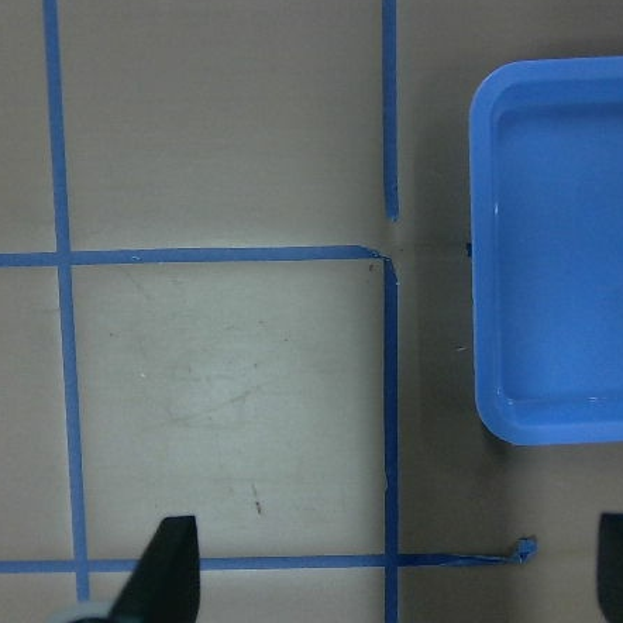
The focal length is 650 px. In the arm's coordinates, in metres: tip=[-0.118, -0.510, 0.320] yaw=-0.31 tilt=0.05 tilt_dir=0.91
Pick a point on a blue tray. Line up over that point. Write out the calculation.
Blue tray: at (618, 164)
Going straight down, the gripper lands at: (363, 335)
Gap right in the picture ≈ 0.187 m
Gap up in the picture ≈ 0.122 m
Picture right, in the arm's axes = (cos(yaw), sin(yaw)) = (cos(-0.31), sin(-0.31)) = (0.952, -0.305)
Picture up, in the arm's axes = (-sin(yaw), cos(yaw)) = (0.305, 0.952)
Move = gap right × picture right + gap up × picture up = 0.187 × (0.952, -0.305) + 0.122 × (0.305, 0.952) = (0.215, 0.059) m
New position = tip + move = (-0.118, -0.510) + (0.215, 0.059) = (0.097, -0.451) m
Length of the move = √(0.215² + 0.059²) = 0.223 m
Lined up before moving (within 0.02 m)? 0.223 ≥ 0.02, so no
